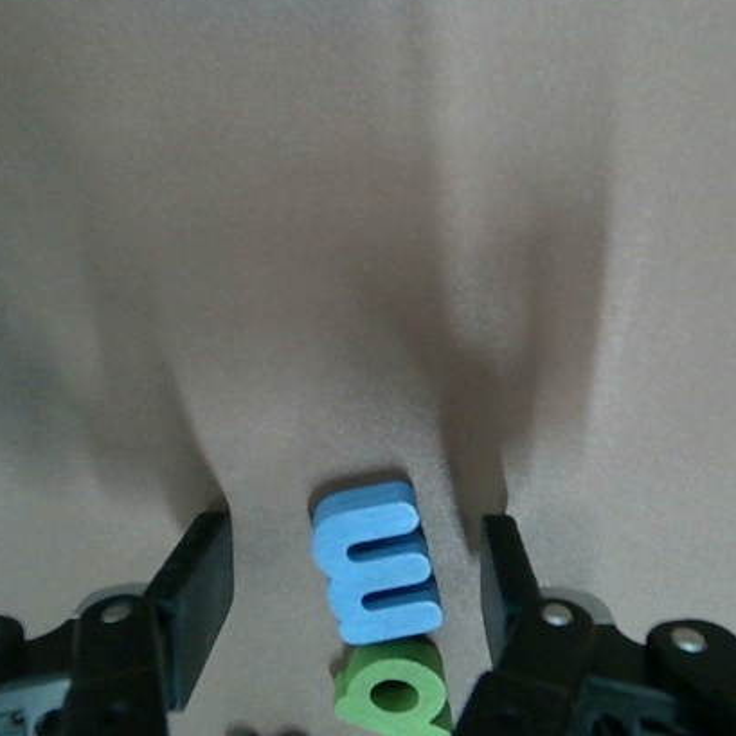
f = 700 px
**Set the gripper width for the blue foam letter seen at column 378, row 564: how wide is it, in inches? Tell me briefly.**
I'd put it at 1 inch.

**For this image, determine the depth of the blue foam letter seen at column 378, row 564. Use inches. Tell me briefly.**
About 6 inches.

**Depth reading at the green letter seen at column 394, row 691, in inches? Tell me briefly.**
Somewhere near 7 inches.

